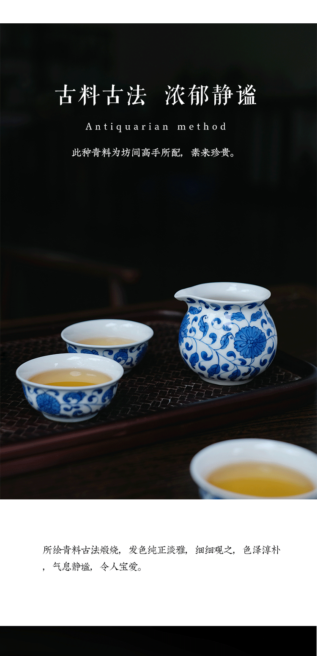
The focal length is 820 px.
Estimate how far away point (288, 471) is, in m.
0.47
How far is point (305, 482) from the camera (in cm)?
46.2
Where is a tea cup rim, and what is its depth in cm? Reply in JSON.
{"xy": [112, 345], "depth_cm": 58.1}
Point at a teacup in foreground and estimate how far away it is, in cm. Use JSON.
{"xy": [69, 384], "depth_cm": 54.0}
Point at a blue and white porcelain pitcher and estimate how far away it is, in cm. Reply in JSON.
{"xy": [227, 331], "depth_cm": 56.9}
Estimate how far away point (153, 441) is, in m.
0.52
